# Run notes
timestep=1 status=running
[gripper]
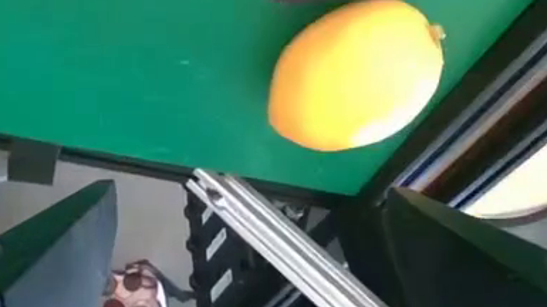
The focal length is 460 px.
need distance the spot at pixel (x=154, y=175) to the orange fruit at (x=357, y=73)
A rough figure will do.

13 cm

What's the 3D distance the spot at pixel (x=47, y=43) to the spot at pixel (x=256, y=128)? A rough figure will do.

11 cm

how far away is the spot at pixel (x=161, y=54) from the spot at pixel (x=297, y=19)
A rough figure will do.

6 cm

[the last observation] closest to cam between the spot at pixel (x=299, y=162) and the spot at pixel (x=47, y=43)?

the spot at pixel (x=47, y=43)

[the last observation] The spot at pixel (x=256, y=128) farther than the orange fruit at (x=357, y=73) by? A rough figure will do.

7 cm

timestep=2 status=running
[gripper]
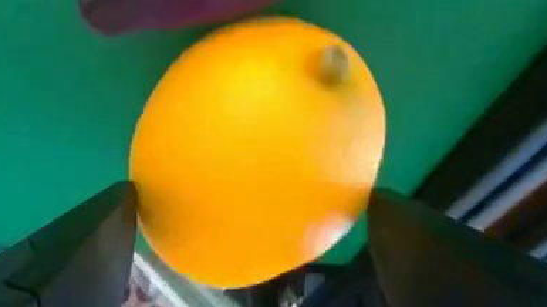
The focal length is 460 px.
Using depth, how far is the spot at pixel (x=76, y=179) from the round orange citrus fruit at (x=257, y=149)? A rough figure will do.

9 cm

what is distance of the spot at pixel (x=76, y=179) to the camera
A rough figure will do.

16 cm

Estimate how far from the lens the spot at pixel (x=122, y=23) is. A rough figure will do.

9 cm

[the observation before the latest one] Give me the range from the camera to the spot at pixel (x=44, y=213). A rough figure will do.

8 cm

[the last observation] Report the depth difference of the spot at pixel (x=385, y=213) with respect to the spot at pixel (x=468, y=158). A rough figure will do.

-6 cm

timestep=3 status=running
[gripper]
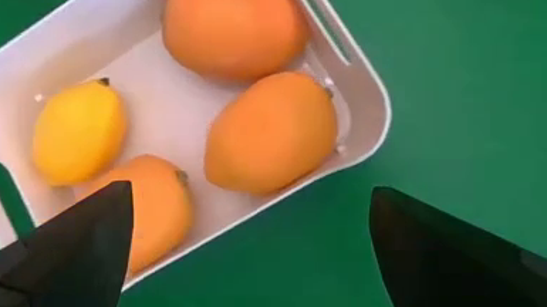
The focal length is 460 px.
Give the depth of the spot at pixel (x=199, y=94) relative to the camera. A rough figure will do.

28 cm

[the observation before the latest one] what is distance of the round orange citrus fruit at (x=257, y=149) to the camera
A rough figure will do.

9 cm

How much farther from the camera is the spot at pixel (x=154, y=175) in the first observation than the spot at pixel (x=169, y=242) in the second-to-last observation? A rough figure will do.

15 cm

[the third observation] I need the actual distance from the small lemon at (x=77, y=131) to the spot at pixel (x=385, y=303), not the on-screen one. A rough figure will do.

20 cm

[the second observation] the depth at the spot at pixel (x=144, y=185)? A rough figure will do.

10 cm

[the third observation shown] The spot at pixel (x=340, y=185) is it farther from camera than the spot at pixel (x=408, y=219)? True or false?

true

